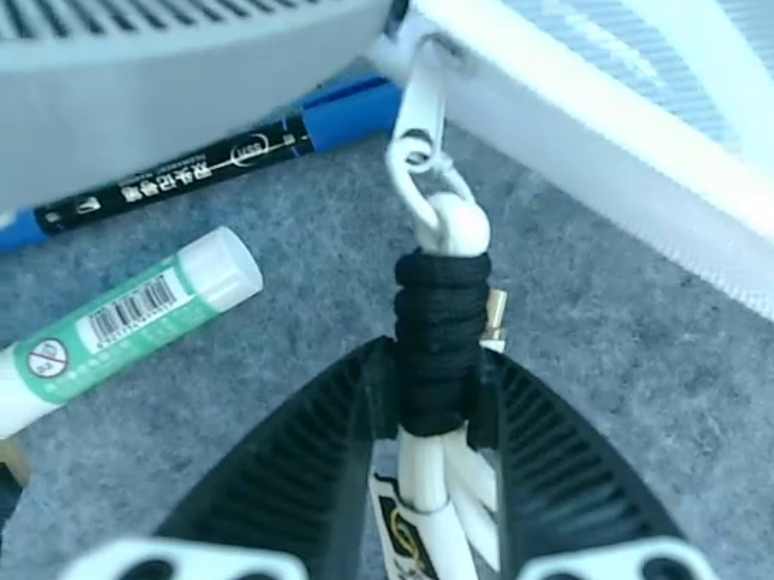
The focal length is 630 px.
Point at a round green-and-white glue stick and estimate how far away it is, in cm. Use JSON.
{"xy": [129, 328], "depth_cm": 16.2}
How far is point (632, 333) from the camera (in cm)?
18.7
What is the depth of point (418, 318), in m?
0.121
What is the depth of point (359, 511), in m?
0.097
